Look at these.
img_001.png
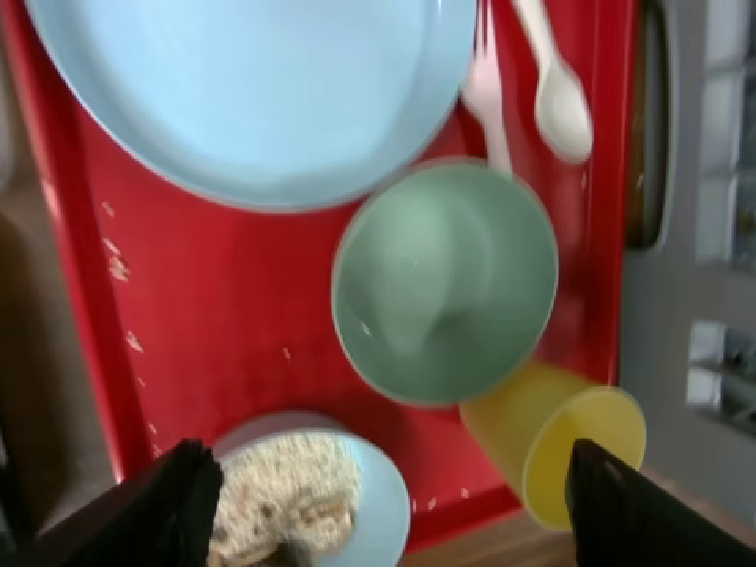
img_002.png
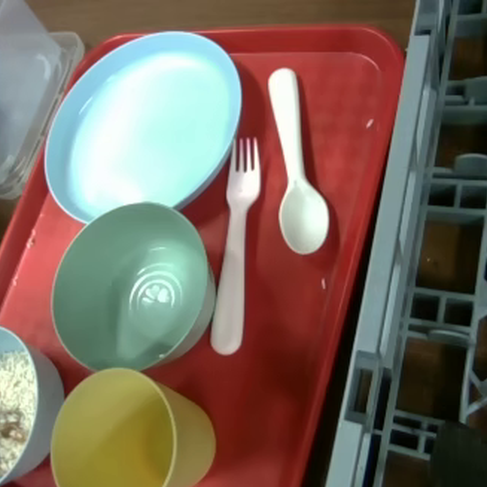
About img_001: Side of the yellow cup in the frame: right.
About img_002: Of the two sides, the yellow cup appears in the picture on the left.
